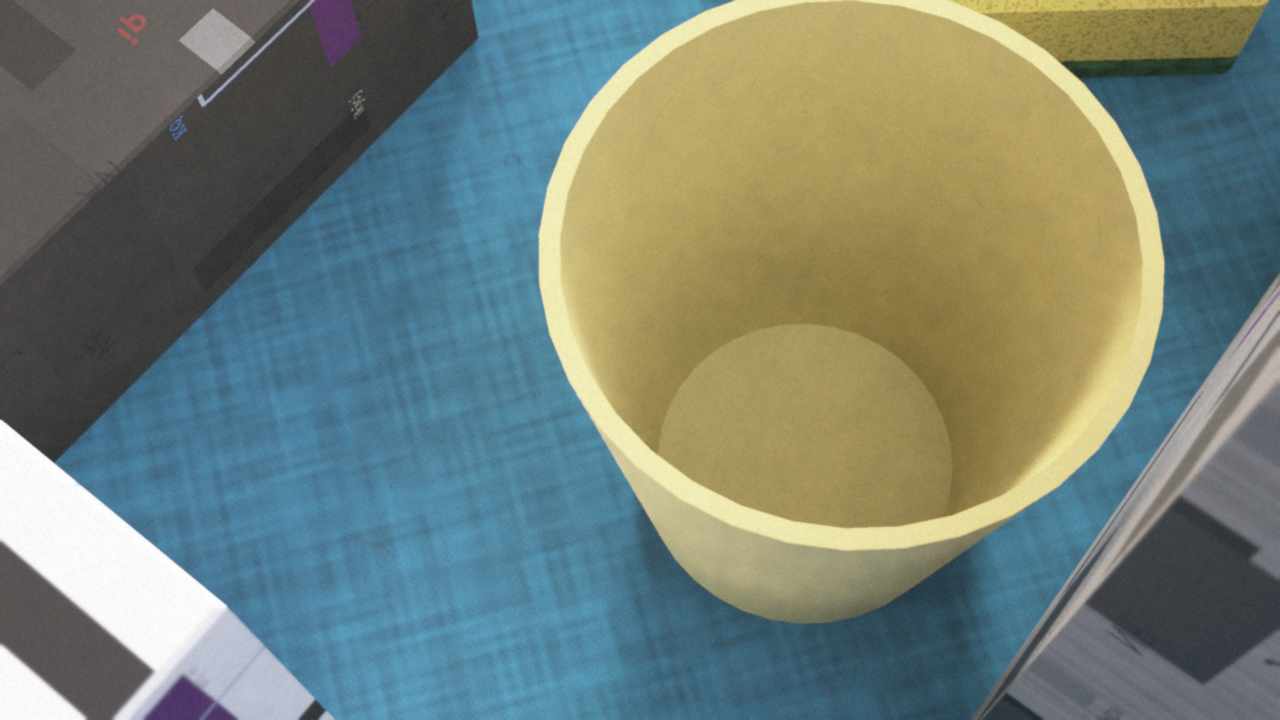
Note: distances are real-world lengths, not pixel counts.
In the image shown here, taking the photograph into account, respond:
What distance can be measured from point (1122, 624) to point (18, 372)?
20.6 centimetres

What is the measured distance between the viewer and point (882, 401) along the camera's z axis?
0.350m

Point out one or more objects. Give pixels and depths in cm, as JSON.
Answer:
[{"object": "cup", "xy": [846, 290], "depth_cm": 34.3}]

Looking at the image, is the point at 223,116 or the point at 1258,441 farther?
the point at 223,116

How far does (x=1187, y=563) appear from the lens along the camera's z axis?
17.5 centimetres

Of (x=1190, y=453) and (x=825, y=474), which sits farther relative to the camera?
(x=825, y=474)

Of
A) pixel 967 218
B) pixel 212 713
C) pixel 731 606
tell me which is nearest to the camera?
pixel 212 713

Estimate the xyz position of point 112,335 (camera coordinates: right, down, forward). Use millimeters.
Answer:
(-100, -5, 339)

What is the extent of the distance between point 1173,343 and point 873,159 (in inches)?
3.52

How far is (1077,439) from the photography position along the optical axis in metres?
0.246

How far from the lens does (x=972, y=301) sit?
319 mm

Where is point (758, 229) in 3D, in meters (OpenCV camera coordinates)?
(0.021, -0.024, 0.324)

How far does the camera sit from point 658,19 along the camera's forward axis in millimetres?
387

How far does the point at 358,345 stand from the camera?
0.360m

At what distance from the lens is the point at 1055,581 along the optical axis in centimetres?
34.0

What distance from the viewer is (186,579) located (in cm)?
18.0

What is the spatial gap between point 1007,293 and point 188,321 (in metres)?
0.162
